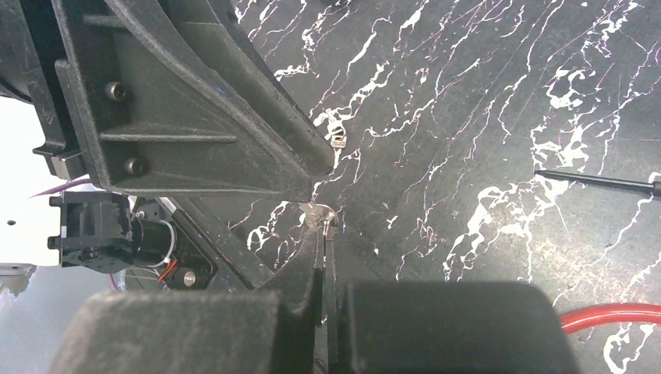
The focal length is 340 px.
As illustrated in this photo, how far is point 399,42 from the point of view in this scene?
0.40m

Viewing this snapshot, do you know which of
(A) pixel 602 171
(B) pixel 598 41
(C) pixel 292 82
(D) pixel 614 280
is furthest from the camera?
(C) pixel 292 82

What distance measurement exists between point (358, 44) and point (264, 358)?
44.7cm

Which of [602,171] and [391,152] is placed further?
[391,152]

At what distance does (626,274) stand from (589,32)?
223 millimetres

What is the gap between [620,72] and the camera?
29.9 cm

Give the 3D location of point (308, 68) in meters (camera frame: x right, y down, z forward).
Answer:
(-0.031, -0.165, 0.454)

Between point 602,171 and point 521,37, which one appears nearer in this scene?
point 602,171

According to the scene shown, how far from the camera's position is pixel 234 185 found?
0.14m

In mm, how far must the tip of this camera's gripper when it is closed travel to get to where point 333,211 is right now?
236

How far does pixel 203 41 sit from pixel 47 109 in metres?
0.06

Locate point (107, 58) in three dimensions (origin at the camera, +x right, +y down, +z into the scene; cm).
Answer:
(-7.8, -4.6, 11.7)

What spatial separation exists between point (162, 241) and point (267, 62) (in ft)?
0.95

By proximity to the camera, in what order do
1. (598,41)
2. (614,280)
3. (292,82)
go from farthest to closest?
1. (292,82)
2. (598,41)
3. (614,280)

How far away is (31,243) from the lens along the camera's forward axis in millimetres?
332

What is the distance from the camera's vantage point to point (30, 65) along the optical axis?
0.12 m

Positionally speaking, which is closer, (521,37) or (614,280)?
(614,280)

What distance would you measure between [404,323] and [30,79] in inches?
5.98

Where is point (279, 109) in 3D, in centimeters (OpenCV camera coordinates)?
(-2.2, -3.5, 14.6)

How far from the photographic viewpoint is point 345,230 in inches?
14.74

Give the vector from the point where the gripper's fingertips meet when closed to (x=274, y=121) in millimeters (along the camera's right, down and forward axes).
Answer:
(-17, -47, -2)

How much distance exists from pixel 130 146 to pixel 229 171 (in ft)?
0.13

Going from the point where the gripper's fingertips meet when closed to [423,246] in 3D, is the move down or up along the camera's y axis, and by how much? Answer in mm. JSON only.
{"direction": "down", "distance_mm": 38}

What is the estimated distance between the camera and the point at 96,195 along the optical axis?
380 mm

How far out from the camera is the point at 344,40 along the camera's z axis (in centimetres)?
43.8

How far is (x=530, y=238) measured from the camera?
0.30 meters

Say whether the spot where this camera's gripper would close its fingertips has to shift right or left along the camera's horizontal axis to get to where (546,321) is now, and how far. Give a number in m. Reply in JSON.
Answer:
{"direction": "right", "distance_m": 0.029}
